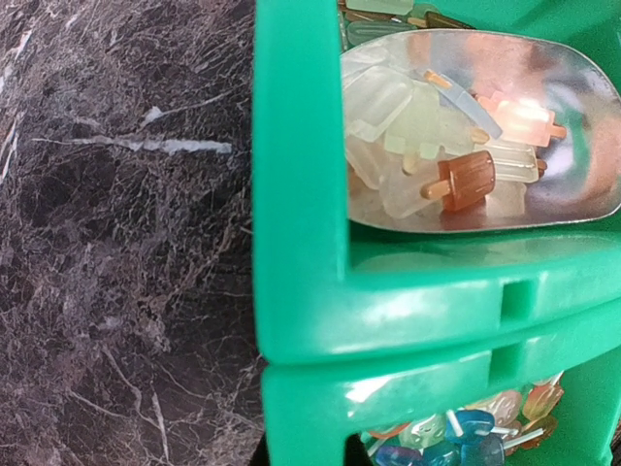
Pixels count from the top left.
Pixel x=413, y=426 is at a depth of 0.113 metres.
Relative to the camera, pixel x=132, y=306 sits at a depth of 0.138 metres.
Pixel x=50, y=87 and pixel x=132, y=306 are 0.127 metres apart.
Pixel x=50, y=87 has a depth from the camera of 0.133 metres.
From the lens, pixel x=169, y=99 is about 0.134 metres away.
